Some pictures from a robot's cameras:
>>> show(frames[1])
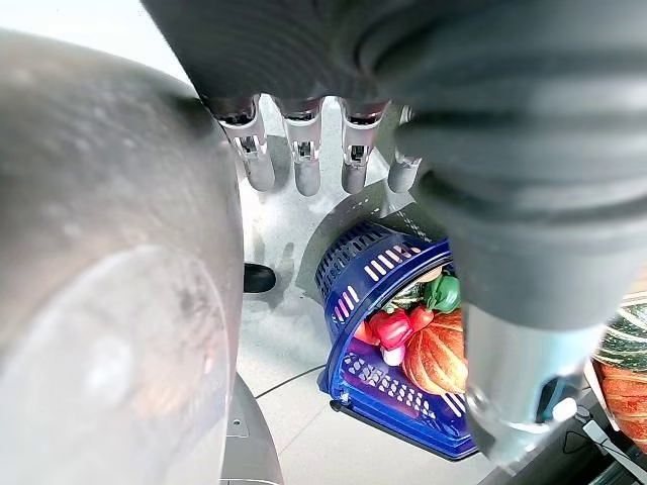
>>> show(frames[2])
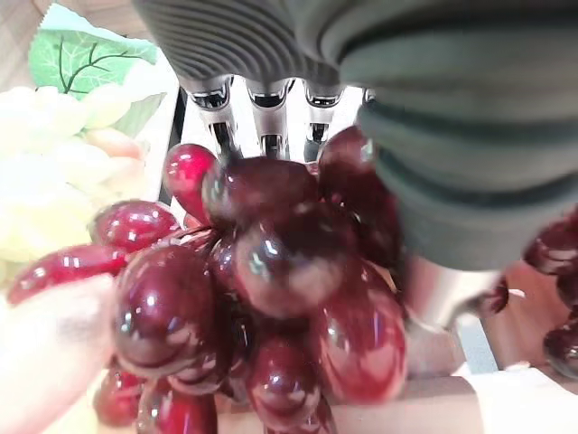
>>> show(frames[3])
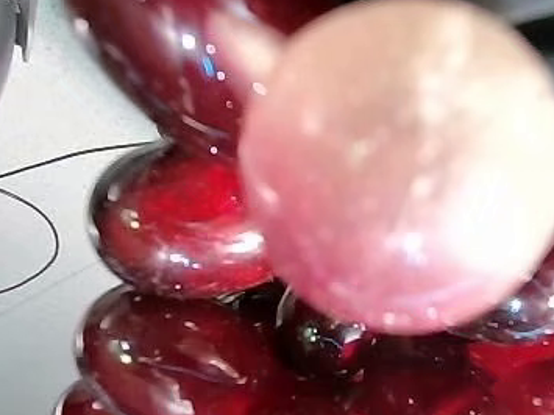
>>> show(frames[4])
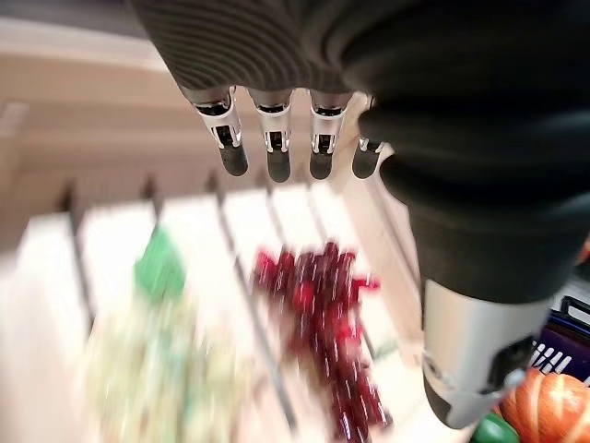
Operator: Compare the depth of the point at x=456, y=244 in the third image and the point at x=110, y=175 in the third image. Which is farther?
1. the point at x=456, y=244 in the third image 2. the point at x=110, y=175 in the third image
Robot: 2
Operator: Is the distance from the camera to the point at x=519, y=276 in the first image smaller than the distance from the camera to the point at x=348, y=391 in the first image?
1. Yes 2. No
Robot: 1
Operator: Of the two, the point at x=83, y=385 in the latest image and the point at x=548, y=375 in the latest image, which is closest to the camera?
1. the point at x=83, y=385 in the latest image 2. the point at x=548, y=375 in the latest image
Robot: 1
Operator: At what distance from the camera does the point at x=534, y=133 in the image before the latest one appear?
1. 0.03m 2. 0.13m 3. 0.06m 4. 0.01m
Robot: 3
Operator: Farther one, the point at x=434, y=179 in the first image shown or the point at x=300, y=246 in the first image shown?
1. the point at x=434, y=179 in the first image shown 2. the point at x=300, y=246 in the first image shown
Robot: 2
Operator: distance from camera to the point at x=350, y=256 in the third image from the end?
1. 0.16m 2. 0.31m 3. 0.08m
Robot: 3
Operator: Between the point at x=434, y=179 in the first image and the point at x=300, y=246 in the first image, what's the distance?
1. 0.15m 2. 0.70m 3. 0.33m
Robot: 2
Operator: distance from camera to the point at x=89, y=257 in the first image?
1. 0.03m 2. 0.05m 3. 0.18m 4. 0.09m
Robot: 4
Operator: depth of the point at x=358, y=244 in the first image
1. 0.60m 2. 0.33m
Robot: 1
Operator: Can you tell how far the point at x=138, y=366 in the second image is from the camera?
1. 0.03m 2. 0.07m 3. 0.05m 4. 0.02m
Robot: 2
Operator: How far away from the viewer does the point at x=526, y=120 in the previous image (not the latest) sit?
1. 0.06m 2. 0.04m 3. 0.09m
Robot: 1
